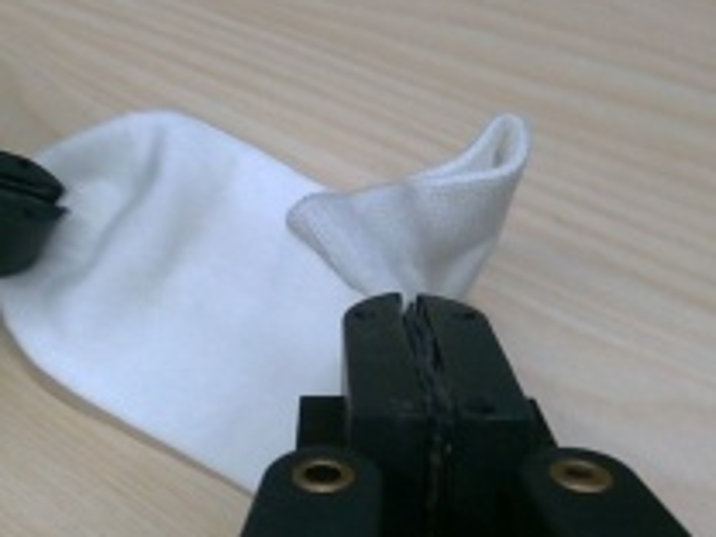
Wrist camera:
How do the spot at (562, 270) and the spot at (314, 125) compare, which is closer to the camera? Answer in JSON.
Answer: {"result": "spot at (562, 270)"}
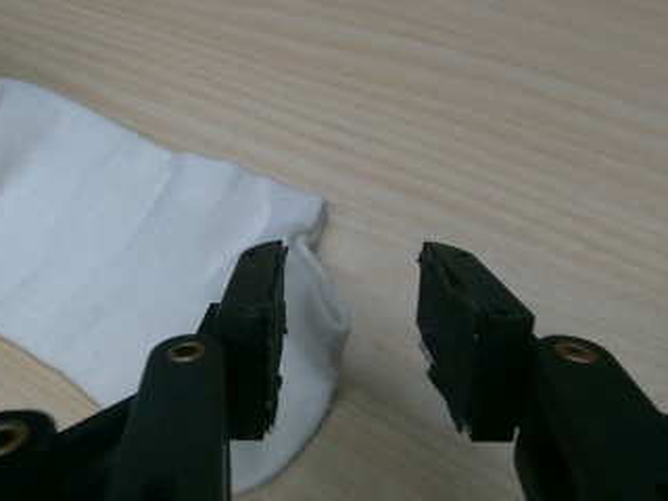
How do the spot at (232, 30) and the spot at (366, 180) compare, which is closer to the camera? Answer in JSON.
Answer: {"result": "spot at (366, 180)"}
